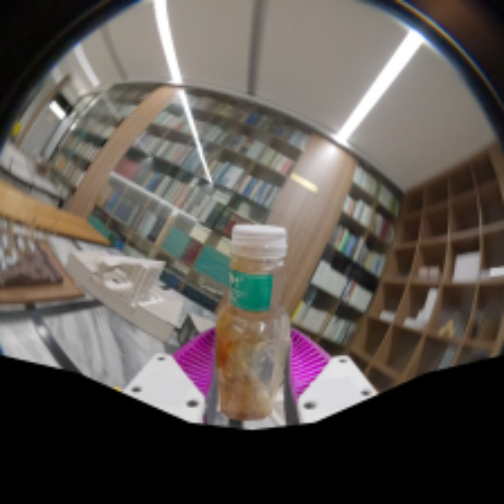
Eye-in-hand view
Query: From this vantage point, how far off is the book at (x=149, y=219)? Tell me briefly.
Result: Approximately 2086 millimetres.
